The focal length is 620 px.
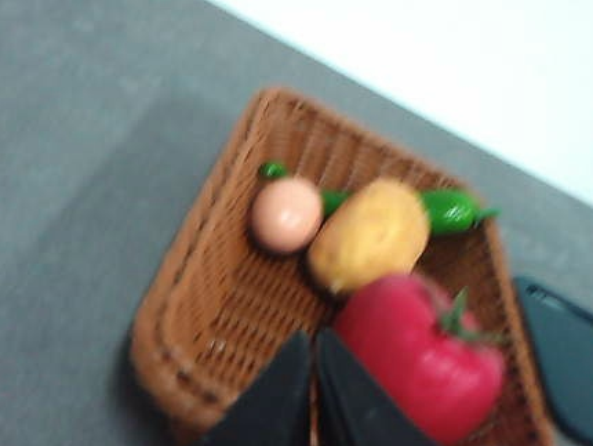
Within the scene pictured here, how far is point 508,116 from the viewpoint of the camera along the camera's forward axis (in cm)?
75.4

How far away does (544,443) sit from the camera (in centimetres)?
28.2

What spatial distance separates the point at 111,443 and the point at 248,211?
156mm

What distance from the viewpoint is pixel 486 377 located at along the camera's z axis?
281mm

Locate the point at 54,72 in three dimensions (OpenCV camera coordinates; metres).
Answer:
(-0.169, -0.105, 0.441)

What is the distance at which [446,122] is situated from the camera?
2.499 ft

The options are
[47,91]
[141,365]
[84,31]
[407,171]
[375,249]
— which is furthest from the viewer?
[84,31]

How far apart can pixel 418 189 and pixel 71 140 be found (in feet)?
0.806

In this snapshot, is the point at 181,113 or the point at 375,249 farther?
the point at 181,113

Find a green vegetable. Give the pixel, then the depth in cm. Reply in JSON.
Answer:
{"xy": [455, 211], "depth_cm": 43.7}

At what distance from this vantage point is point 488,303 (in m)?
0.377

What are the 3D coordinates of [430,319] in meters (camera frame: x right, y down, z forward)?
(0.061, 0.044, 0.285)

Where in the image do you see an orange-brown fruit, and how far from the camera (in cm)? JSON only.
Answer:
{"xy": [370, 234], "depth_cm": 34.6}

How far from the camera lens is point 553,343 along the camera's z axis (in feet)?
1.568

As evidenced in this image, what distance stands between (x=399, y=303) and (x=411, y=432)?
0.207m

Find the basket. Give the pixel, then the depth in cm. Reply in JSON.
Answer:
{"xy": [206, 294], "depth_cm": 30.4}

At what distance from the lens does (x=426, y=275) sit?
17.52 inches

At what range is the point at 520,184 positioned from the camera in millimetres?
738

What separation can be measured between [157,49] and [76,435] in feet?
1.252
